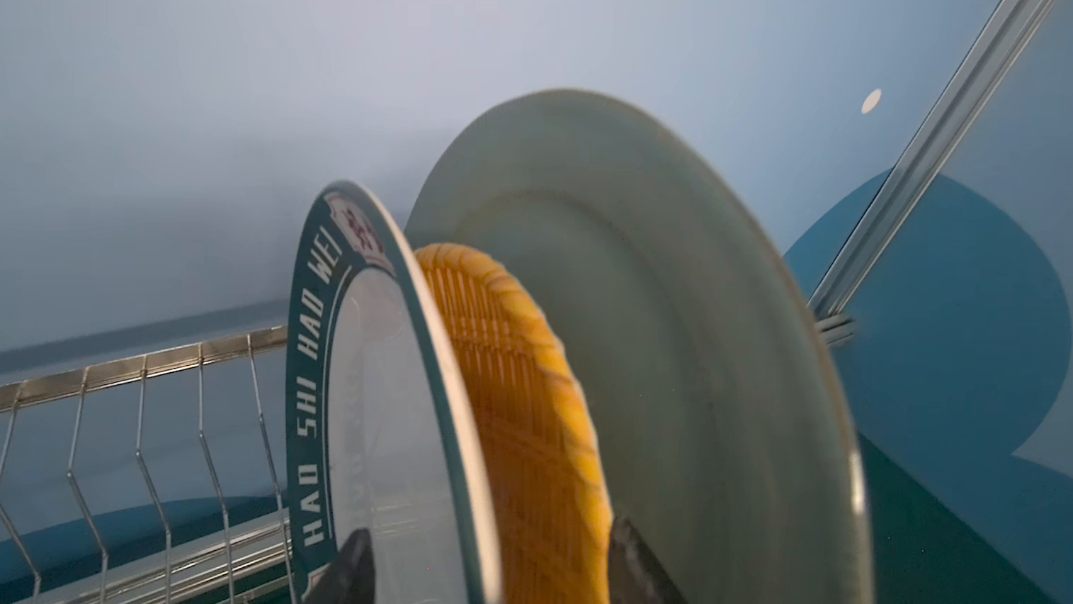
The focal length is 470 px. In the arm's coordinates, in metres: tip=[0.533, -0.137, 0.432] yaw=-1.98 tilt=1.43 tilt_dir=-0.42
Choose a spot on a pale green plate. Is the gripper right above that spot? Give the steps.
Pale green plate: at (664, 316)
Going straight down, the gripper lands at: (484, 546)
Gap right in the picture ~ 0.044 m
Gap up in the picture ~ 0.045 m
Picture right, in the arm's axes = (cos(yaw), sin(yaw)) = (cos(-1.98), sin(-1.98)) = (-0.398, -0.917)
Picture up, in the arm's axes = (-sin(yaw), cos(yaw)) = (0.917, -0.398)
Move = gap right * picture right + gap up * picture up = 0.044 * (-0.398, -0.917) + 0.045 * (0.917, -0.398) = (0.024, -0.058) m
Goal = tip + move = (0.533, -0.137) + (0.024, -0.058) = (0.557, -0.195) m
Length of the move = sqrt(0.024**2 + (-0.058)**2) = 0.063 m
Lined up (within 0.02 m)? 0.063 >= 0.02, so no
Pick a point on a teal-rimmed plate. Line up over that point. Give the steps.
Teal-rimmed plate: at (319, 390)
Going straight down, the gripper lands at: (484, 546)
Gap right in the picture ~ -0.065 m
Gap up in the picture ~ 0.098 m
Picture right, in the arm's axes = (cos(yaw), sin(yaw)) = (cos(-1.98), sin(-1.98)) = (-0.398, -0.917)
Picture up, in the arm's axes = (-sin(yaw), cos(yaw)) = (0.917, -0.398)
Move = gap right * picture right + gap up * picture up = -0.065 * (-0.398, -0.917) + 0.098 * (0.917, -0.398) = (0.116, 0.021) m
Goal = tip + move = (0.533, -0.137) + (0.116, 0.021) = (0.649, -0.116) m
Length of the move = sqrt(0.116**2 + 0.021**2) = 0.118 m
Lined up already (within 0.02 m)? 0.118 >= 0.02, so no
